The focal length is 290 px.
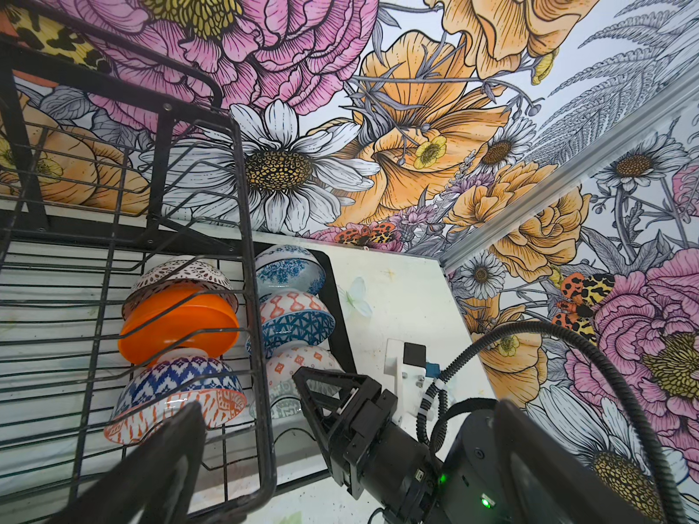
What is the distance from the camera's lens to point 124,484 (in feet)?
0.213

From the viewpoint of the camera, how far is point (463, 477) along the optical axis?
0.194 metres

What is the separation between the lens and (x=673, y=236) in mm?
512

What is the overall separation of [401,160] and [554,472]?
47.0 centimetres

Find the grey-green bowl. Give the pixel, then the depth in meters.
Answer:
(282, 363), 0.354 meters

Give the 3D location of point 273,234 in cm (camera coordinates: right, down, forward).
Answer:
(-14.7, -5.1, 56.5)

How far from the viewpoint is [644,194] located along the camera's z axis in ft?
1.783

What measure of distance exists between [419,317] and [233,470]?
438mm

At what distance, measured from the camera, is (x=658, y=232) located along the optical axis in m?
0.526

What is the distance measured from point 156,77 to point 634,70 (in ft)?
2.252

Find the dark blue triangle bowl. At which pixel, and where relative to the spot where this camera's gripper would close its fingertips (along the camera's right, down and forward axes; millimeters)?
(295, 324), offset (-66, 24, 271)

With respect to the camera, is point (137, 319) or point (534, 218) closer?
point (137, 319)

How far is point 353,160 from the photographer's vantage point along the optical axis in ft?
1.527

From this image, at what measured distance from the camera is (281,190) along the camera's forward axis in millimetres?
479

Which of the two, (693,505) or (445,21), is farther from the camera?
(693,505)

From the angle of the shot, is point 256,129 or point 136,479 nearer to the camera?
point 136,479

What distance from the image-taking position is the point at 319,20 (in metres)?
0.298

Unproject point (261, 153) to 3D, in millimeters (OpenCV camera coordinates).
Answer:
(-125, -145, 413)

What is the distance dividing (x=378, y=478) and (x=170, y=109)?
32.9 centimetres
